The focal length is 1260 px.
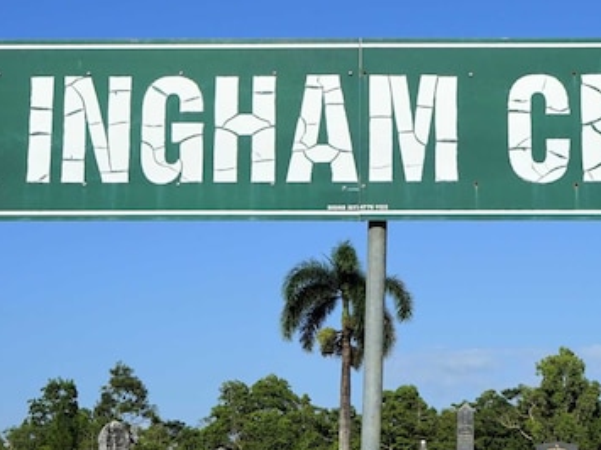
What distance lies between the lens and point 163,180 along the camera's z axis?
1185cm

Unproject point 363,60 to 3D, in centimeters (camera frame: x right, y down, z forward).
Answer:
(59, -156, 1178)

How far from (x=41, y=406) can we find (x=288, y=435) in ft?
45.9

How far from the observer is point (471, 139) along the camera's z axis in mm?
11551

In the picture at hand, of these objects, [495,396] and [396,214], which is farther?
[495,396]

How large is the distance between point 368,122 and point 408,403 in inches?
2511

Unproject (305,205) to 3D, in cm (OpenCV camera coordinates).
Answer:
(5, -18, 1162)

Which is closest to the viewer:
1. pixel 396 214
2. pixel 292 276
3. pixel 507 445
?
pixel 396 214

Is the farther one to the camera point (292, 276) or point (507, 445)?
point (507, 445)

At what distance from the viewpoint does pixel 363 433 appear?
447 inches

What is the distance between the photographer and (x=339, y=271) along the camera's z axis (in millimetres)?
50100

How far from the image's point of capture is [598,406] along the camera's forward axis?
67455 millimetres

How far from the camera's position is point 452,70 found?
460 inches

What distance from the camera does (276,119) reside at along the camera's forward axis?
1180cm

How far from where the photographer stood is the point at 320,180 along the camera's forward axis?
1165 centimetres

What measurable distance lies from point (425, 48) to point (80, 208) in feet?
11.7

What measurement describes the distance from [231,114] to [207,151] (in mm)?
425

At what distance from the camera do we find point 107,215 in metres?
11.8

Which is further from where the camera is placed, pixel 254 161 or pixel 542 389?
pixel 542 389

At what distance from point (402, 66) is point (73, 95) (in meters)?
3.16

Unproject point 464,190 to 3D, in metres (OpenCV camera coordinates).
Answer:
(1.51, -0.32, 11.46)

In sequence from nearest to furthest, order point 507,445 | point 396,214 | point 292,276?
point 396,214, point 292,276, point 507,445

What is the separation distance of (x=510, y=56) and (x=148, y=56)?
11.3 feet
